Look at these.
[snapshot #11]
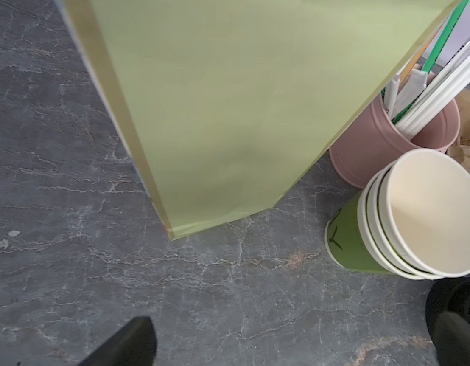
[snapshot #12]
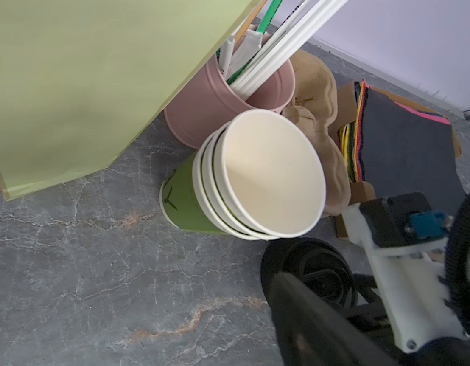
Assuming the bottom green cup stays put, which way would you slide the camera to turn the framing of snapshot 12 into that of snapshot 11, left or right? Left
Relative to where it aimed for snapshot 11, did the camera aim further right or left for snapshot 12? Right
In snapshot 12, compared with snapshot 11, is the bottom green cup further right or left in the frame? Left
